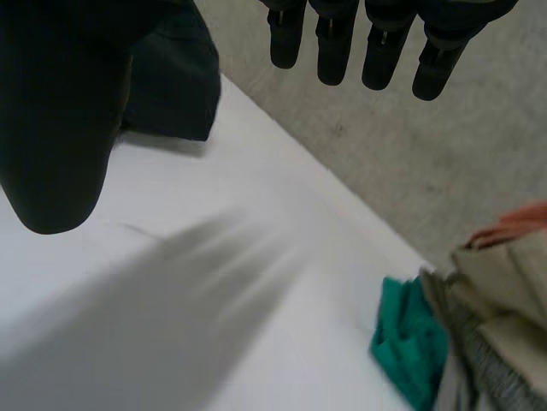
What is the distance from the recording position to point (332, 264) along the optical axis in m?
0.373

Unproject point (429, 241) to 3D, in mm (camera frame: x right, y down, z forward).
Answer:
(305, 75, 644)

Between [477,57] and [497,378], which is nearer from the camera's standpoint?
[497,378]

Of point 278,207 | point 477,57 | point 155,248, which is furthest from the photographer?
point 477,57

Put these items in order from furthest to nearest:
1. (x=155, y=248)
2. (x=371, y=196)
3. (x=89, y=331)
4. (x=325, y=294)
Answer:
(x=371, y=196)
(x=325, y=294)
(x=155, y=248)
(x=89, y=331)

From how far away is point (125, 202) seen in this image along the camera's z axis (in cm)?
24.0

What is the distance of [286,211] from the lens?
400 mm

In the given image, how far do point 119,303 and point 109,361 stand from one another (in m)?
0.032

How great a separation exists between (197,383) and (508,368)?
0.718 ft

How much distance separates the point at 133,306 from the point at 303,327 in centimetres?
13.3

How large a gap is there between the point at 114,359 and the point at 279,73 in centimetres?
63.6

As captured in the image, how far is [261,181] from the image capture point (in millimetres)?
416

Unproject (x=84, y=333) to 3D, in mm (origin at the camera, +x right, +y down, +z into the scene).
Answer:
(-88, 61, 157)

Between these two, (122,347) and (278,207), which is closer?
(122,347)

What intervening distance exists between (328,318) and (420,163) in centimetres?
43.8

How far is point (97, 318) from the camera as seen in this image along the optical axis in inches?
6.56

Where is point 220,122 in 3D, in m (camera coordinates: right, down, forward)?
(-0.072, -0.115, 0.486)

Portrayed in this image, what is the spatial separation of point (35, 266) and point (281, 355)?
0.508 feet

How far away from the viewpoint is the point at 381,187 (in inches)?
25.92

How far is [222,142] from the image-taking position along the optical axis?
43.2 cm

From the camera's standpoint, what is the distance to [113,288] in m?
0.184

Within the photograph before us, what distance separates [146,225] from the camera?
0.236 metres

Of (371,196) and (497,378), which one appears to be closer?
(497,378)
